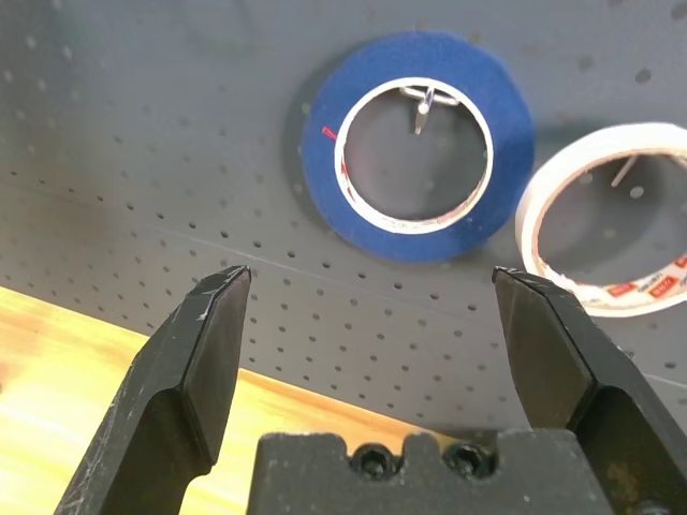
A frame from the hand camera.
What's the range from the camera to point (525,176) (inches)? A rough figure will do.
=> 8 inches.
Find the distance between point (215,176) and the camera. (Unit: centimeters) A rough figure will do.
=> 26 centimeters.
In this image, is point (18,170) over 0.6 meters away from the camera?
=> No.
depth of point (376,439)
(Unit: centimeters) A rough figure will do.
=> 32 centimeters.
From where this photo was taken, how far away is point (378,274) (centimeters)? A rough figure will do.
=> 27 centimeters.
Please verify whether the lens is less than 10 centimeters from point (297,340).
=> No.
